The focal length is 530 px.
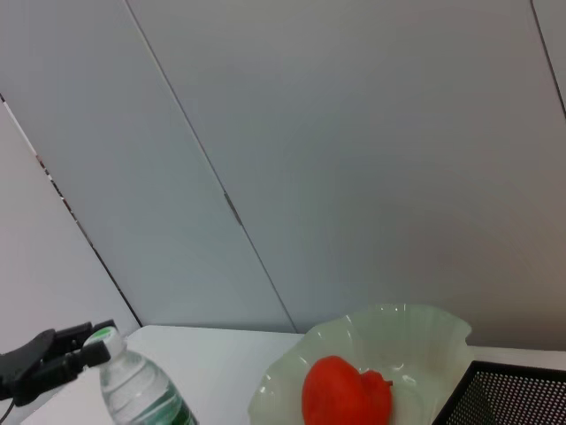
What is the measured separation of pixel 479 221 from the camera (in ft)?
1.629

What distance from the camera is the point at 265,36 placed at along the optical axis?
0.526 m

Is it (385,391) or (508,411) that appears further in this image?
(385,391)

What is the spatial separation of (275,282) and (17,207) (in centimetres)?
46.8

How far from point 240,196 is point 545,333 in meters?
0.364

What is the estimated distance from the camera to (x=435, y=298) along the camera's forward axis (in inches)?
22.48

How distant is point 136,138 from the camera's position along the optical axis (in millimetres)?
723

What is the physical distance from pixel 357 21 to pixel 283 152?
17.0 centimetres

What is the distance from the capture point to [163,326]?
37.51 inches

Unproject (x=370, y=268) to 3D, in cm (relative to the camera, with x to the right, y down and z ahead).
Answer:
(9.2, 6.2, 60.1)

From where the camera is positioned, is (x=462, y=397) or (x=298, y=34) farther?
(x=298, y=34)

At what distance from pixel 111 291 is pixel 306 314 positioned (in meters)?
0.438

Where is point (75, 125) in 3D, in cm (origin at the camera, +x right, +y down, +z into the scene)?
(-31.2, -13.0, 79.1)

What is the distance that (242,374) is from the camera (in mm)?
684

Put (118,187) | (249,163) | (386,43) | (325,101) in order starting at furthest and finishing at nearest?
(118,187)
(249,163)
(325,101)
(386,43)

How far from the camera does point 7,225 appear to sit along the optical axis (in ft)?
2.849

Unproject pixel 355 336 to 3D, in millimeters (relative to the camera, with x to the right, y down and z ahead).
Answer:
(72, 132, 575)

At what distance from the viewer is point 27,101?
0.836 m

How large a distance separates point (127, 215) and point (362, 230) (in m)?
0.418

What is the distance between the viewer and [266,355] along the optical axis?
700mm

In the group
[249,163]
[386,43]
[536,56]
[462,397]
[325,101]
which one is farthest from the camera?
[249,163]

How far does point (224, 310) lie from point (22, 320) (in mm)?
335

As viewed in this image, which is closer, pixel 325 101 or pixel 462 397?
pixel 462 397
